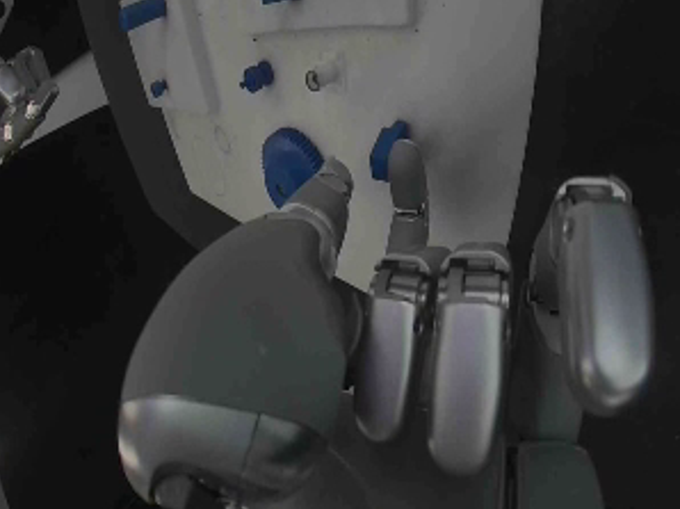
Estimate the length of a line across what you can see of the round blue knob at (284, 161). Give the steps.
Actual span ≈ 3.7 cm
Edge pixels: (265, 181), (307, 139)
Span in the image = sqrt((307 - 265)^2 + (181 - 139)^2) = 59 px
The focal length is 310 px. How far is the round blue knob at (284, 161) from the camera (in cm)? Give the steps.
Distance = focal length * actual span / span in the image = 310 * 3.7 / 59 = 19.4 cm
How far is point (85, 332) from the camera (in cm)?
105.5
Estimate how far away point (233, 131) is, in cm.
22.9
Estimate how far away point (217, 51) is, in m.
0.199
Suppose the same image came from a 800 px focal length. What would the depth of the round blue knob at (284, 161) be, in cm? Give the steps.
Distance = focal length * actual span / span in the image = 800 * 3.7 / 59 = 50.2 cm
